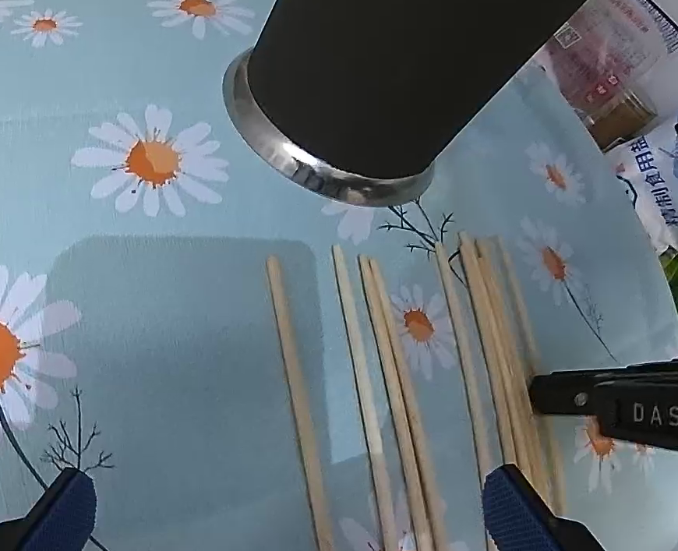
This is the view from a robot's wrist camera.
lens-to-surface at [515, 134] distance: 345 mm.
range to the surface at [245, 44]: 249 mm.
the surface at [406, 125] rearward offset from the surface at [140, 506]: 71 mm.
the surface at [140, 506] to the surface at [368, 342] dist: 105 mm.
